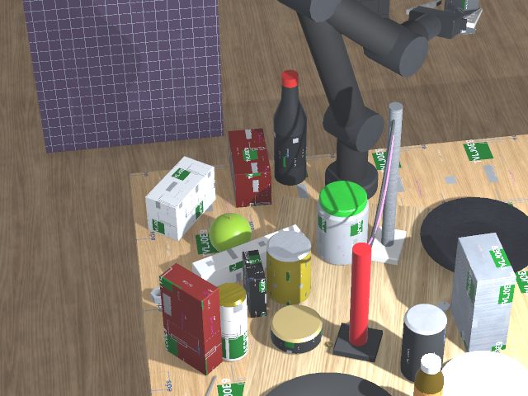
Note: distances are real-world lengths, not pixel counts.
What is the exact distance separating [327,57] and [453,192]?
429 millimetres

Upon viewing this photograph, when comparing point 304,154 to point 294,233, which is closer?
point 294,233

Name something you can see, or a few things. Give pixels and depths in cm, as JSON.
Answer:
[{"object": "jar", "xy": [341, 221], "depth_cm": 228.9}]

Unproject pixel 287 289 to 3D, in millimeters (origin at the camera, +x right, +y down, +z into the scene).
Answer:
(39, 153, 2263)

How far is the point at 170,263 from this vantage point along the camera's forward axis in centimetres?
237.4

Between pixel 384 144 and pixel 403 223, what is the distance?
4.535 feet

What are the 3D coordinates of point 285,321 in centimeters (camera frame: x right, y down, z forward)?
(3.6, 20.1, 221.7)

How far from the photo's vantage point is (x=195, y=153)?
149.31 inches

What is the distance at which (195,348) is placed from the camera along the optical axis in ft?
7.071

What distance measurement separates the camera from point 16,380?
3174mm

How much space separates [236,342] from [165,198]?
1.115 feet

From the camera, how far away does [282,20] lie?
4280 mm

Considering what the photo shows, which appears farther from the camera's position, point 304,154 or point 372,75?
point 372,75

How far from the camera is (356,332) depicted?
2.181m

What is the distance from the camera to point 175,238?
2.416m

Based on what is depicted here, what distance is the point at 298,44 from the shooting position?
4177 millimetres

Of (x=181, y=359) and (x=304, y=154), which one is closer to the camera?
(x=181, y=359)

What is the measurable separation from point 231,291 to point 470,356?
1.305 ft
